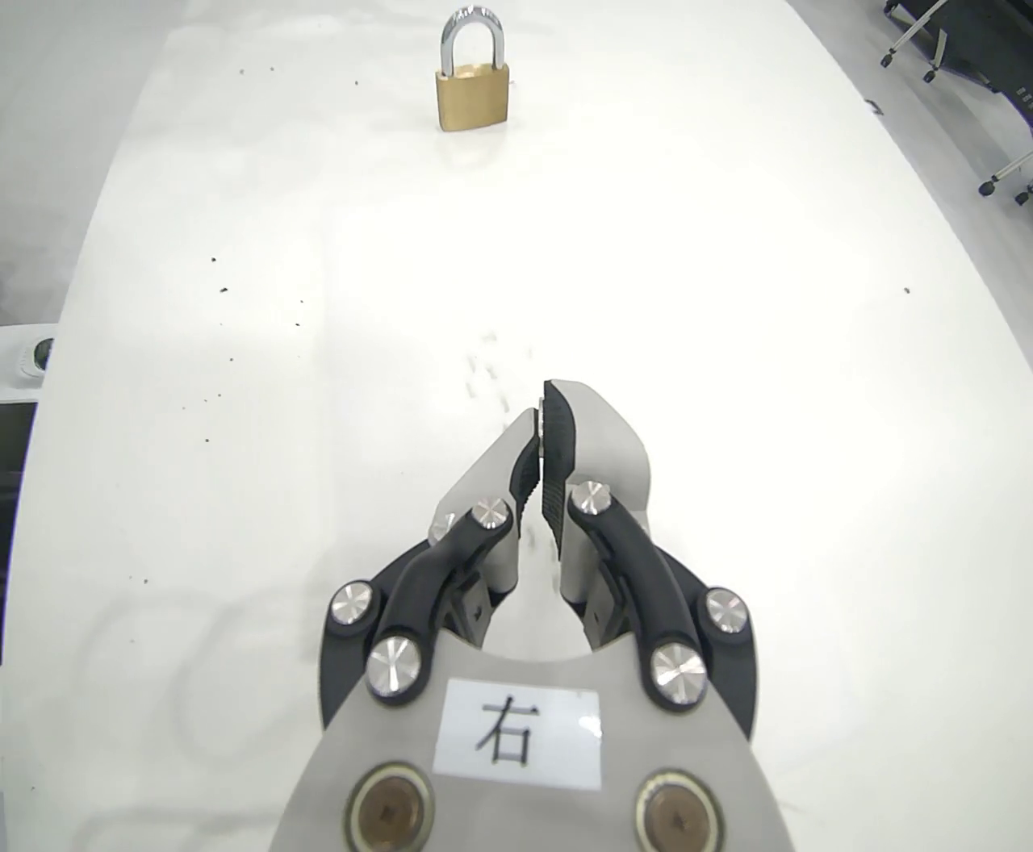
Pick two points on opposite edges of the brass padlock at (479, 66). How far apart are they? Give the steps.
Physical span ≈ 3.8 cm
Opposite edges: (441, 69), (506, 65)
Span in the image = √((506 - 441)² + (69 - 65)²) = 65 px
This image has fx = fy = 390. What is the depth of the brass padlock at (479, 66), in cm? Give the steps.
Depth = focal length × physical span / span in the image = 390 × 3.8 / 65 = 22.8 cm
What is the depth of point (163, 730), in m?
0.128
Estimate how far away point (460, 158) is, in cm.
23.5
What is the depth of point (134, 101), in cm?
24.4
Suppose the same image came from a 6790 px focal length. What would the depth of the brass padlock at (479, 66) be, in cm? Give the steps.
Depth = focal length × physical span / span in the image = 6790 × 3.8 / 65 = 397.0 cm
